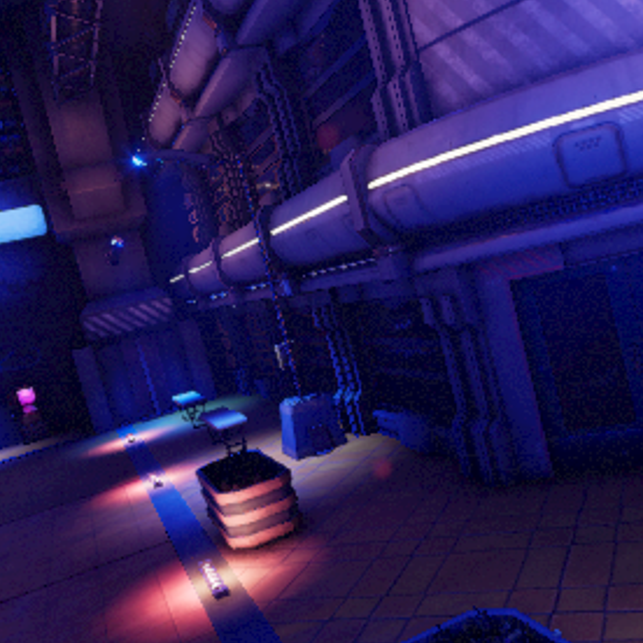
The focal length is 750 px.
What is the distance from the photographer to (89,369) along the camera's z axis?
78.3ft

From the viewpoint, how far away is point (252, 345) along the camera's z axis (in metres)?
23.7

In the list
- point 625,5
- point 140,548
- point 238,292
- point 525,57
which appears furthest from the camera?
point 238,292

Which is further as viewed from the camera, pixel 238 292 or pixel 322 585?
pixel 238 292

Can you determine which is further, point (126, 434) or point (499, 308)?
point (126, 434)

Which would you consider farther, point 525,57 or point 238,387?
point 238,387

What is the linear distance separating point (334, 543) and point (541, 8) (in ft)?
22.1

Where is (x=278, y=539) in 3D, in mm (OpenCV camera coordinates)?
(-548, 2907, 9961)

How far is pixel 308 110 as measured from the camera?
13.9 meters

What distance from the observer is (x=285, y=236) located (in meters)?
13.1

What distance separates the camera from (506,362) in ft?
31.4

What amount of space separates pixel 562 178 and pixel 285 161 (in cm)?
803

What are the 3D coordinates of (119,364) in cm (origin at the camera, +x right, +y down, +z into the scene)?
(-640, 139, 2430)

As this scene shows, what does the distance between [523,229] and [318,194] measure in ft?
13.2

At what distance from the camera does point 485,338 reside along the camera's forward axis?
960cm

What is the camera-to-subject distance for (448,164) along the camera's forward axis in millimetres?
8151

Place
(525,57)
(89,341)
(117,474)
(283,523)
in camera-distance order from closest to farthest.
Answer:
(525,57) < (283,523) < (117,474) < (89,341)

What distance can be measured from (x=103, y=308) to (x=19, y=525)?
431 inches

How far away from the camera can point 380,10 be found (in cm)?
964

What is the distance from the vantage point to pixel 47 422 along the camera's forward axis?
27101 mm

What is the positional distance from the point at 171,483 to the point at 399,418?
4905 mm

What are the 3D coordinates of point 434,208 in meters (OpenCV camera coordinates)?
(1.33, -1.31, 8.58)

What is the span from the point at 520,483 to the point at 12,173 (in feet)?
73.9
